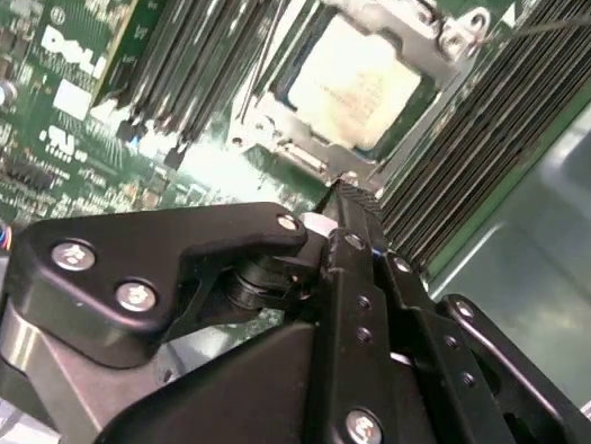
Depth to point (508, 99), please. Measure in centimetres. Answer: 18.8 centimetres.
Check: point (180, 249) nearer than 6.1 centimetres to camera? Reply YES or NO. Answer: NO.
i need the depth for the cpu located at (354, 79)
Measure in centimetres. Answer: 18.0 centimetres.
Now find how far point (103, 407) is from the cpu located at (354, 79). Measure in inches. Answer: 6.0 inches.
